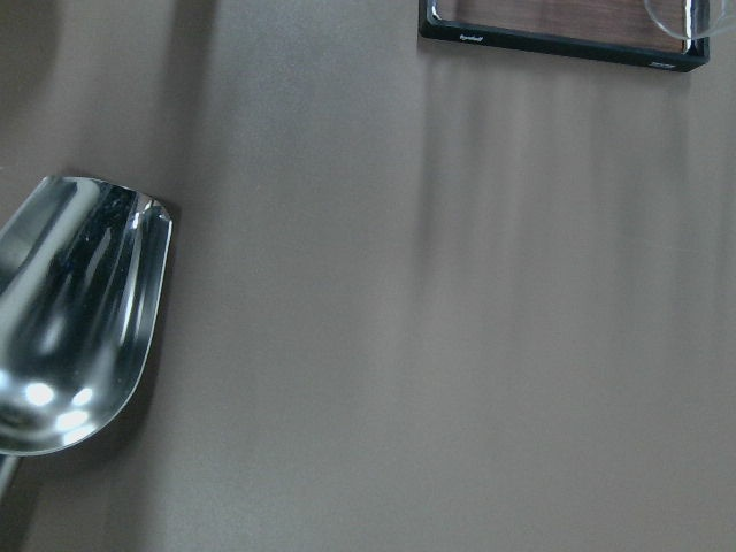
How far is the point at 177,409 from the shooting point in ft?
1.014

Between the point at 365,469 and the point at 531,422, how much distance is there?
0.115 meters

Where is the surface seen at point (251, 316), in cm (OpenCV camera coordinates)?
(-7.1, 2.6, 32.1)

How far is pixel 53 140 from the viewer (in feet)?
0.997

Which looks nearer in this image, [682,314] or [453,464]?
[453,464]

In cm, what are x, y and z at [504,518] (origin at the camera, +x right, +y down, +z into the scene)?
(8.8, 15.9, 34.6)

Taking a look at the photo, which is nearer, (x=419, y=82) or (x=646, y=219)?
(x=419, y=82)

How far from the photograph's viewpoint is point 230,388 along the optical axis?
0.316 m

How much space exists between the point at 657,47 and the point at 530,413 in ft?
0.899

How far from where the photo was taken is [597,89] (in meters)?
0.377

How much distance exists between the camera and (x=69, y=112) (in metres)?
0.306

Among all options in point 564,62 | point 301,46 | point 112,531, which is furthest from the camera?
point 564,62

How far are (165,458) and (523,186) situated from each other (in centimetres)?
28.3

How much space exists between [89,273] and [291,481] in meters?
0.166

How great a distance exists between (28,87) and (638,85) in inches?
15.74

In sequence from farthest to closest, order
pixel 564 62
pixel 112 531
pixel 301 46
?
pixel 564 62
pixel 301 46
pixel 112 531

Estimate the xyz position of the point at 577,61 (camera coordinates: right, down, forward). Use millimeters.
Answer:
(147, -151, 376)

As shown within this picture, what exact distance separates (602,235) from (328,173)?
19.5 centimetres

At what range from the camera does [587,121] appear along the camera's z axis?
1.227 ft

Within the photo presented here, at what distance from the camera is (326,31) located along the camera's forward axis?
340 mm

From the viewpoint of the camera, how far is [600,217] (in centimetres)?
37.2

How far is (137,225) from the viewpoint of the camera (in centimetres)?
29.8

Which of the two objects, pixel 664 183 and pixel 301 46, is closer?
pixel 301 46
